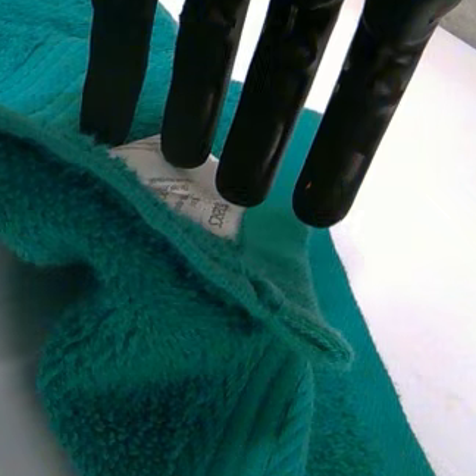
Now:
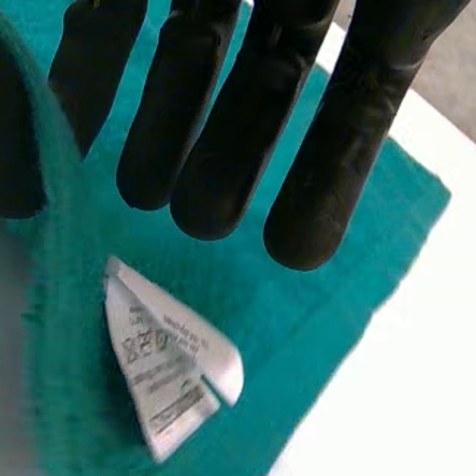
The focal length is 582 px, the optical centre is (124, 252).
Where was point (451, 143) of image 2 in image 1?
out of view
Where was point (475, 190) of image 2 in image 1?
out of view
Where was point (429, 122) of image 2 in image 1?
out of view
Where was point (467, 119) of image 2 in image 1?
out of view
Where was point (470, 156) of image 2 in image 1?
out of view
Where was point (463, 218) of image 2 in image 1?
out of view
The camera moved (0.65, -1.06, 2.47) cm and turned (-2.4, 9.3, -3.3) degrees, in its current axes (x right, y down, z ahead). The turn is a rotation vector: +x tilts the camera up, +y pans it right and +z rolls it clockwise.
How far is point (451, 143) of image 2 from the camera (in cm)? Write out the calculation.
Same point in image 1: out of view, so can't triangulate
Depth ≈ 54.2 cm
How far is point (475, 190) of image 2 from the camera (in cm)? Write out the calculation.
Same point in image 1: out of view, so can't triangulate
Depth ≈ 49.2 cm
